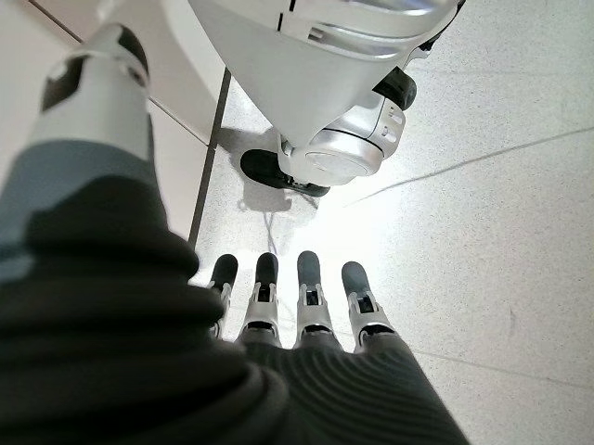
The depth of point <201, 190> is 568 millimeters.
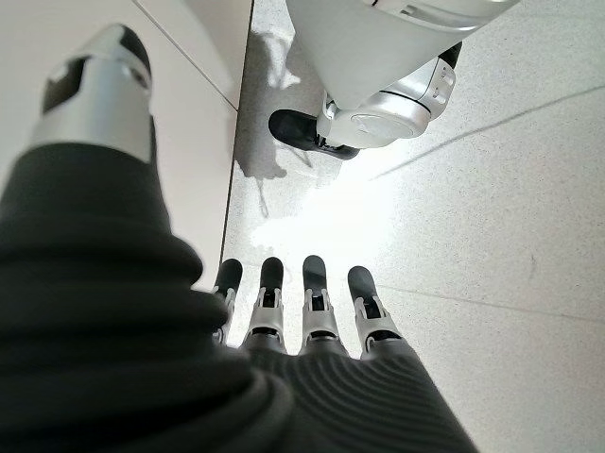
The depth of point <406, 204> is 628 millimeters.
